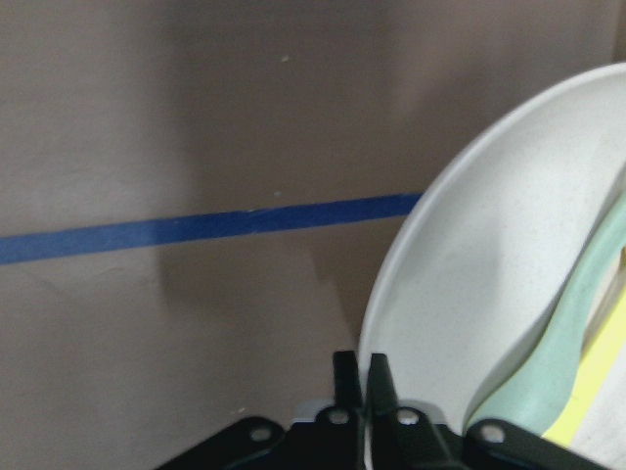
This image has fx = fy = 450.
### checking depth order, the surface at (282, 406) or the surface at (431, 235) nearer the camera?
The surface at (431, 235).

### Report the depth value at the surface at (167, 172). In cm, please.
About 18.9 cm.

### What's the camera-distance offset of the surface at (610, 237) beyond the surface at (32, 23)? In cm, please.
About 4.1 cm.

### Camera distance of the surface at (426, 130)? In cm, please.
About 21.7 cm.

### Need depth of the surface at (201, 23) from the camera. In cm, please.
About 18.0 cm.

